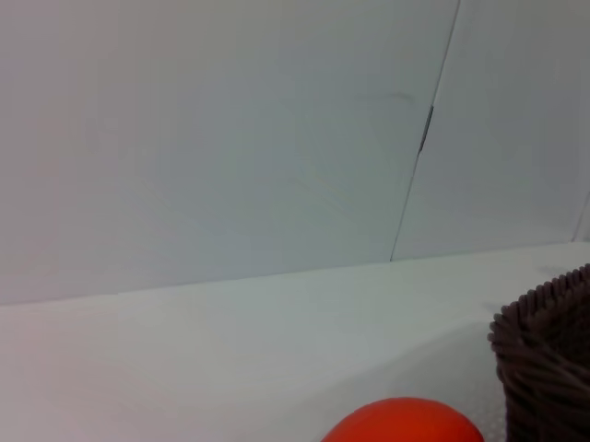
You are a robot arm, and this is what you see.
How far away from the viewer does the table at (231, 350) sit? Tell me briefly.
Maybe 16.2 inches.
Estimate the camera's range to the point at (65, 91). Answer in a sentence.
Its depth is about 14.7 inches.
How far into the scene is the point at (260, 206), counting from the camera? Tell me briefly.
About 19.4 inches from the camera.
What's the distance between the table at (231, 350) and the point at (312, 269)? Answer in a sentence.
I'd say 6.4 inches.
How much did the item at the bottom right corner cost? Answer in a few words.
Can't tell from the photo.
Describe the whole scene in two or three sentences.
A plain white surface runs up to a pale wall with thin seams between its panels. A smooth, rounded red-orange object pokes into view at the bottom, and part of a dark brown woven container shows at the lower right. The rest of the surface is empty.
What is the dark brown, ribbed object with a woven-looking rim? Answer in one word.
Basket
